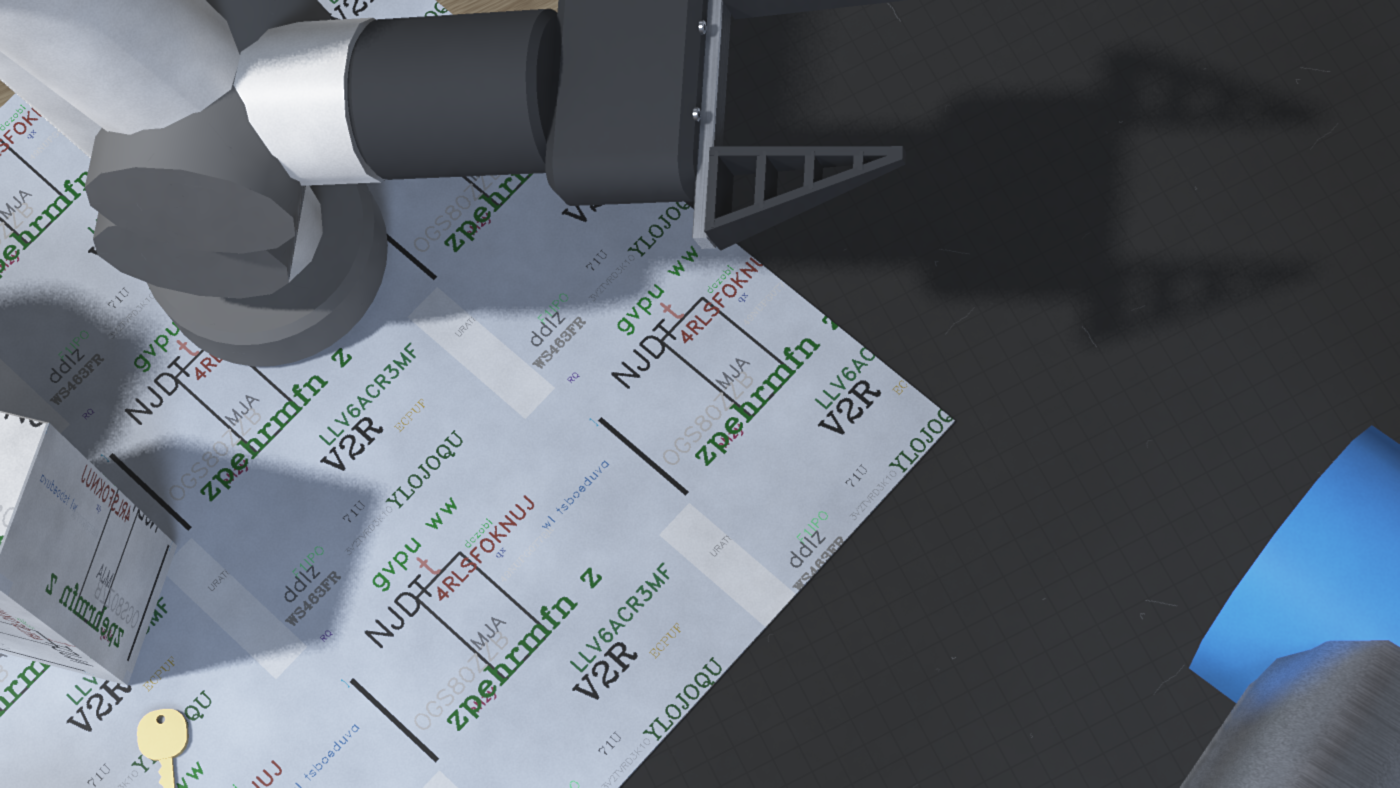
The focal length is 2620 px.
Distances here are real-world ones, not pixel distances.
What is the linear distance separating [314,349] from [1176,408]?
1.243 ft

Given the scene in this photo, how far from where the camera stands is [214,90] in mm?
975

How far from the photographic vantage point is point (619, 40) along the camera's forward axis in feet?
3.144

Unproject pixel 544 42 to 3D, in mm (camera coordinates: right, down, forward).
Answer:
(-57, -129, 960)

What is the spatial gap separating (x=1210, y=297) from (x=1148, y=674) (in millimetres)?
171

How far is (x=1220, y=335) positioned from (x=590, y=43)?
331 millimetres

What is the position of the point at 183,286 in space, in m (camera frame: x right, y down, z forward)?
(-0.219, -0.046, 1.109)

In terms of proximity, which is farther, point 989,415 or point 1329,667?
point 989,415

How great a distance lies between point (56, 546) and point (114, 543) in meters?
0.056

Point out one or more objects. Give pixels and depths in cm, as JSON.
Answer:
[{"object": "key", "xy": [163, 741], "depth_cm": 111.5}]

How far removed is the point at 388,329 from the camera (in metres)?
1.172

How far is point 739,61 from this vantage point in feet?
3.938

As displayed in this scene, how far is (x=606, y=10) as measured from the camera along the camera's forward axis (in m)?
0.963

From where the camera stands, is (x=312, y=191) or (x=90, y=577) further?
(x=312, y=191)

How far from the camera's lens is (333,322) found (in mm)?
1153

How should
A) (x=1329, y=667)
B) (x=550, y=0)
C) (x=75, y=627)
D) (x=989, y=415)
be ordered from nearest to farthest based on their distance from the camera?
(x=1329, y=667), (x=75, y=627), (x=989, y=415), (x=550, y=0)

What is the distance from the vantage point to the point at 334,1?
1.232 m

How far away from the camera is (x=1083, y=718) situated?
108.0 centimetres
